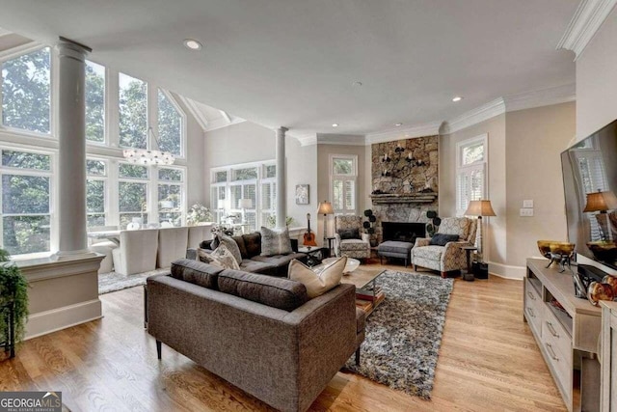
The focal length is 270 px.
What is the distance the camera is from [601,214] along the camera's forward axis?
1854 millimetres

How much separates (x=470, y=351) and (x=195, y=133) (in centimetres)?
934

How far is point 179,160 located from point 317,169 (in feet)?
15.9

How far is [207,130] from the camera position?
9.22 m

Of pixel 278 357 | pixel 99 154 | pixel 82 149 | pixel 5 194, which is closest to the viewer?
pixel 278 357

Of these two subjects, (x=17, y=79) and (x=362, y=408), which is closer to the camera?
(x=362, y=408)

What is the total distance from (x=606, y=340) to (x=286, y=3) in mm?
2988

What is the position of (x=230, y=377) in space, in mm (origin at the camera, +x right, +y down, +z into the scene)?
(-482, 1067, 1658)

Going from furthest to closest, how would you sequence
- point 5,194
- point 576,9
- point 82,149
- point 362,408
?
point 5,194, point 82,149, point 576,9, point 362,408

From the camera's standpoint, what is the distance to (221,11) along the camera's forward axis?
2.31m

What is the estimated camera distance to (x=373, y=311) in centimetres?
316

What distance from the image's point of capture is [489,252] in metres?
4.85

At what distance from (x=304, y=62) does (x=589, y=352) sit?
347cm

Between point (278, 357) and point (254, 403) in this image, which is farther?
point (254, 403)

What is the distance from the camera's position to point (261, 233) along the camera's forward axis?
14.9 feet

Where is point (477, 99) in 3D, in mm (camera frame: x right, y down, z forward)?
(2837, -1778, 4473)

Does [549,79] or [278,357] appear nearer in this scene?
[278,357]

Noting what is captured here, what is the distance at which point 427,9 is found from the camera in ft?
7.58

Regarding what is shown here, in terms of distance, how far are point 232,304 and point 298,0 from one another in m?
2.39

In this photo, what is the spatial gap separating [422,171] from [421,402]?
5065 millimetres

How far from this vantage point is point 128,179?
754cm

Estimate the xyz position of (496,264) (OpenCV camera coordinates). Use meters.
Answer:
(3.31, 1.03, 4.68)

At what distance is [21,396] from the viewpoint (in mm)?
1729
